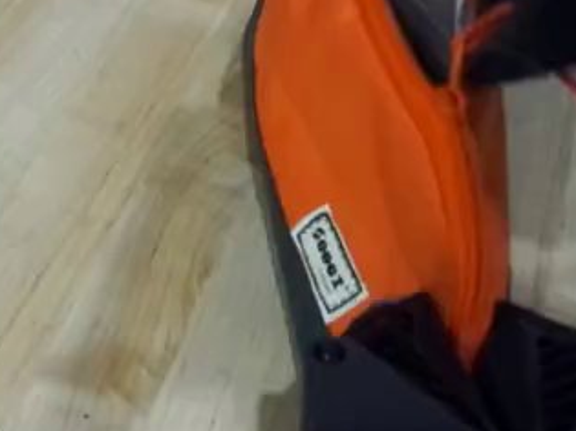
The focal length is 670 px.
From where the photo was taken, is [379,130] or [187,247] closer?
[379,130]

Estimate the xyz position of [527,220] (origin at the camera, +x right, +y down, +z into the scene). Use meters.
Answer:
(0.109, 0.002, 0.304)

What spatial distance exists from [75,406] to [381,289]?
0.12 m

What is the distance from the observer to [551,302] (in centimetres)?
28.3

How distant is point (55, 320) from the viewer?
0.26m

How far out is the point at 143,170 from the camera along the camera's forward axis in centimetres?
29.4

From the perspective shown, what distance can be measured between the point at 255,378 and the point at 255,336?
17 mm

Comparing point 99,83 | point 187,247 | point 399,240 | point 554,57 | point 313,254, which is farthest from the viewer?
point 99,83

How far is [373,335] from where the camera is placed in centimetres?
16.5

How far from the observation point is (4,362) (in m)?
0.24

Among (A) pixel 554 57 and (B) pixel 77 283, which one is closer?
(A) pixel 554 57

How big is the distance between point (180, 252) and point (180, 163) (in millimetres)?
45

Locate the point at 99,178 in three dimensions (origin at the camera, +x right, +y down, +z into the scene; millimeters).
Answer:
(-81, -16, 290)

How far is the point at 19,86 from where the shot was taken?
31.0 cm

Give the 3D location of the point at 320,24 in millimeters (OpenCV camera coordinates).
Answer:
(10, -58, 206)

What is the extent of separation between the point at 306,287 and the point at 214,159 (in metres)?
0.09

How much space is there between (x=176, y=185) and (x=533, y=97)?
185 mm

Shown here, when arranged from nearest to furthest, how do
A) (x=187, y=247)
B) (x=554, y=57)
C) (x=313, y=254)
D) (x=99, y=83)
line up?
(x=554, y=57) < (x=313, y=254) < (x=187, y=247) < (x=99, y=83)

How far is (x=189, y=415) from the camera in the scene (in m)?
0.24

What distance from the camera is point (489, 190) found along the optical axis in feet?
0.61

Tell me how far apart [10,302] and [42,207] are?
0.04m

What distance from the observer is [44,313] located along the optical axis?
0.26m

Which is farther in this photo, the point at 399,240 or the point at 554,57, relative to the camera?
the point at 399,240
